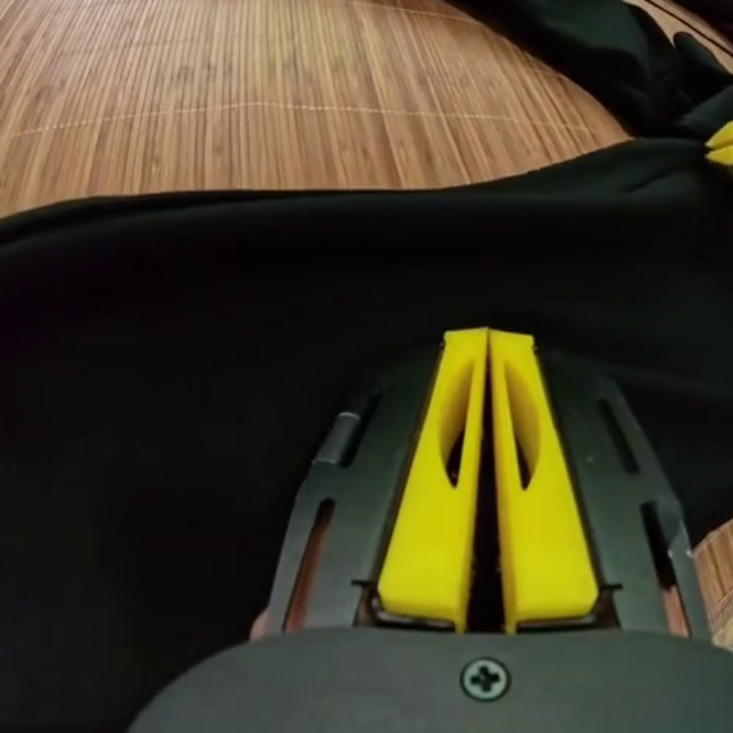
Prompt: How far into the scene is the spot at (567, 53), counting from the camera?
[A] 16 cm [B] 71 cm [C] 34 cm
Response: [C]

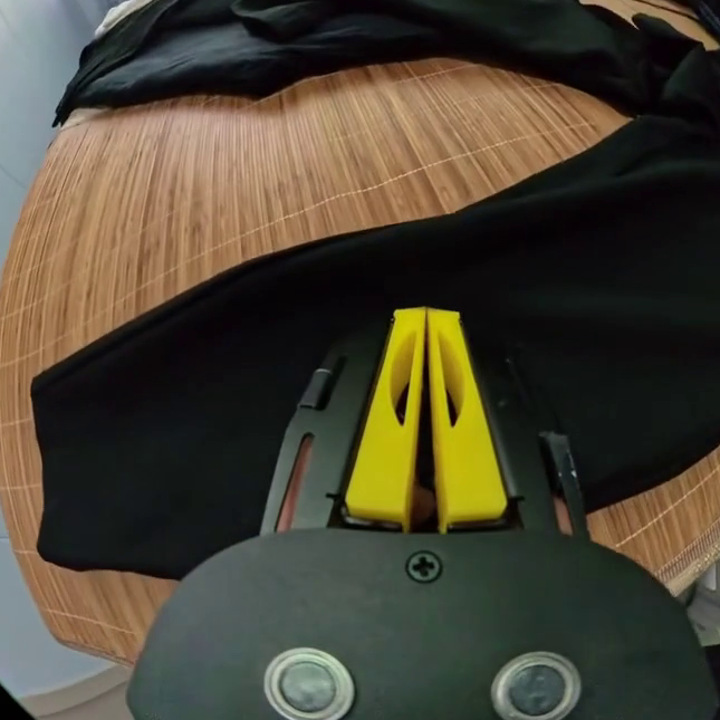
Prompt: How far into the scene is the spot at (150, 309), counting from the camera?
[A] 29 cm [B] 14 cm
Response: [A]

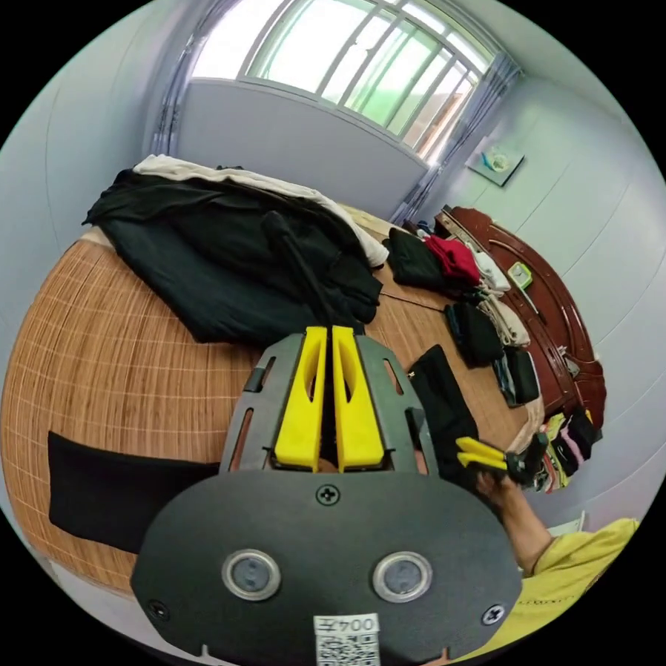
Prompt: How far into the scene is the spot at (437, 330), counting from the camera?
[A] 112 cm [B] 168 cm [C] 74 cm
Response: [A]

